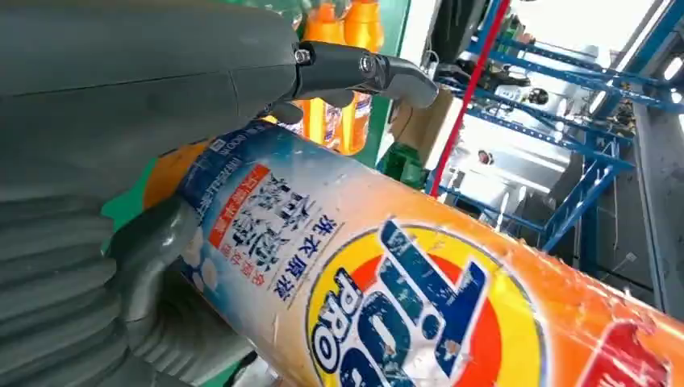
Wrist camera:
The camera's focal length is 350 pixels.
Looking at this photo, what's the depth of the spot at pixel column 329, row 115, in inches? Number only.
20.5
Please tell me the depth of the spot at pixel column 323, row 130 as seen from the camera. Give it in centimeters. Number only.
52.8
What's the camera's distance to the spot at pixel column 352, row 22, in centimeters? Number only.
51.2
